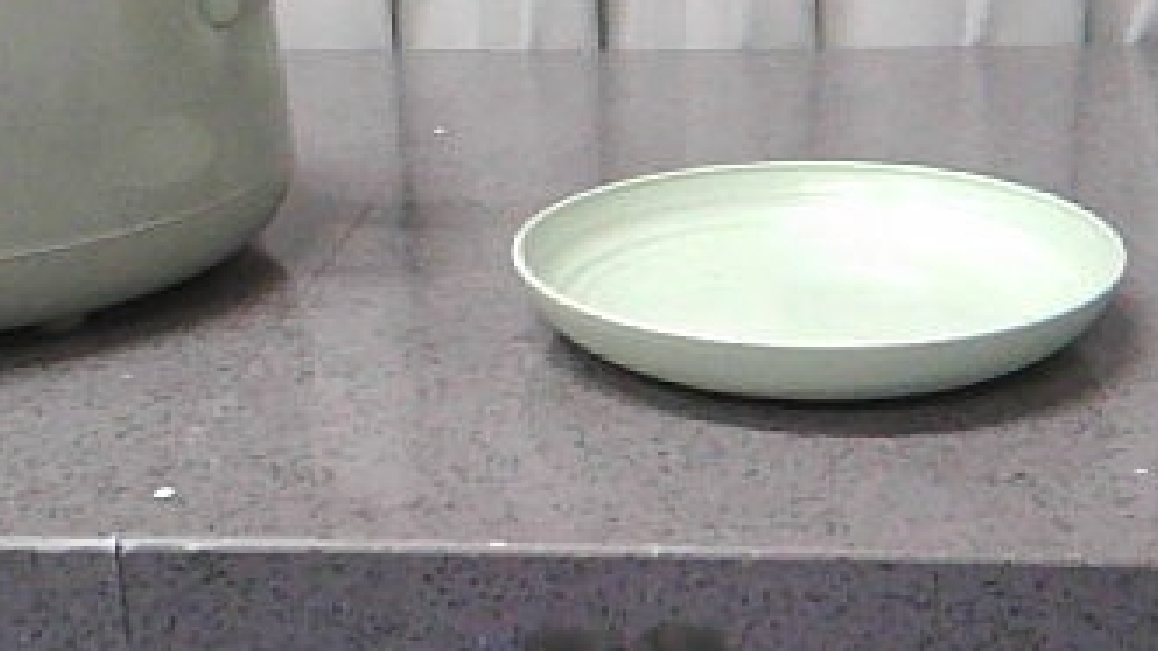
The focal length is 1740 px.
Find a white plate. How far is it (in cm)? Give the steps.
Location: (795, 281)
Edge pixels: (526, 280), (1117, 280)
Apparent size = 1117 − 526 = 591 px
Real size ≈ 18.6 cm
Distance = focal length × real size / apparent size = 1740 × 18.6 / 591 = 54.8 cm
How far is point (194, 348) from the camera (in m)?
0.57
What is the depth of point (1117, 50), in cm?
97.9
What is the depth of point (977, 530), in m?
0.43
